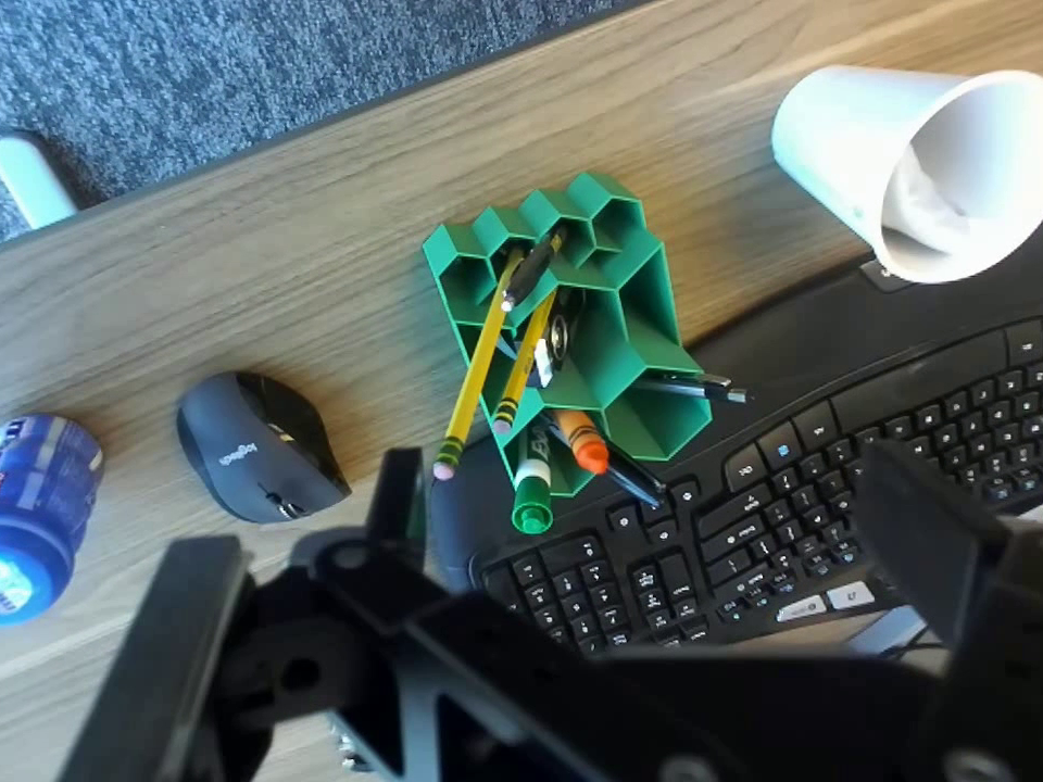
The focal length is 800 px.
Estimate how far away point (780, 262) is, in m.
0.46
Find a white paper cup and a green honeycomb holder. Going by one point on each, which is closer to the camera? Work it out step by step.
White paper cup: pixel (985, 126), depth: about 34.6 cm
Green honeycomb holder: pixel (610, 262), depth: about 38.5 cm
Comparison: 34.6 < 38.5
Closer to the camera: white paper cup
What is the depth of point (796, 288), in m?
0.46
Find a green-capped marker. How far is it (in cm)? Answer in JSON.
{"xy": [531, 517], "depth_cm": 35.7}
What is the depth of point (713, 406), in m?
0.47
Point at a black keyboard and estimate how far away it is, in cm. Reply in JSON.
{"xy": [985, 367], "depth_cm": 47.6}
